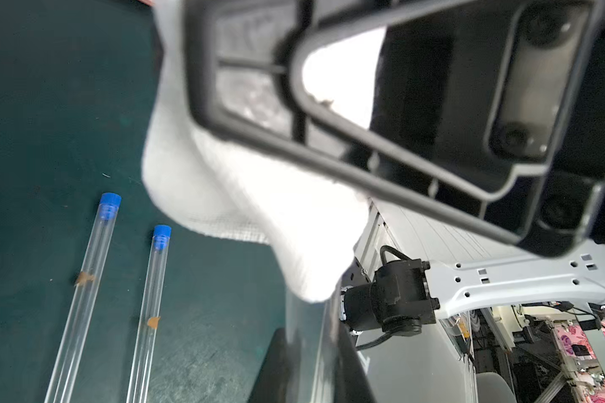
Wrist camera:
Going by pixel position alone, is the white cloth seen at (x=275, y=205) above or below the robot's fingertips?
above
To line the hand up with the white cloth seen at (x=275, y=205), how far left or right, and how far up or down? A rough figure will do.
6 millimetres to the left, then 62 millimetres up
